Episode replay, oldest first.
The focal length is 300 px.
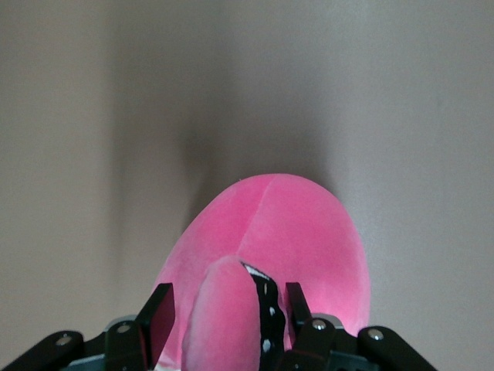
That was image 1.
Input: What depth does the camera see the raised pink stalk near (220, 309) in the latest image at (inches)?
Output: 4.4 in
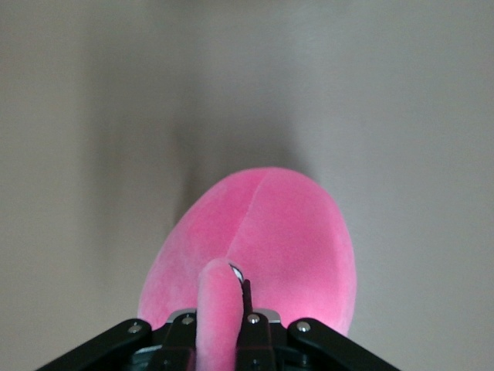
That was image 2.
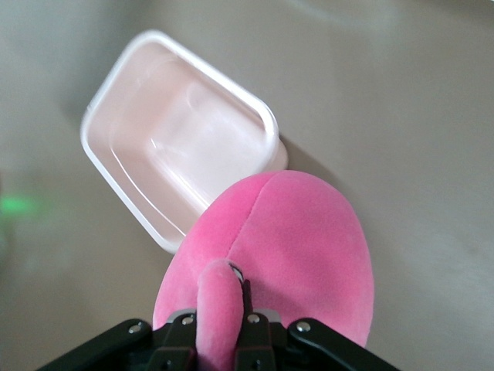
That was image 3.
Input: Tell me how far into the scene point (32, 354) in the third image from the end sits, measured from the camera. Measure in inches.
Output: 3.8 in
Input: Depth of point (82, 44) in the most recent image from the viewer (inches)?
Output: 30.7 in
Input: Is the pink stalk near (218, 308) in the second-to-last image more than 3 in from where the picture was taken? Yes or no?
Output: Yes
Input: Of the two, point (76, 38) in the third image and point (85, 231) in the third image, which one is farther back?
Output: Point (76, 38) in the third image
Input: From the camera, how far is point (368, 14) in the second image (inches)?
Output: 12.5 in
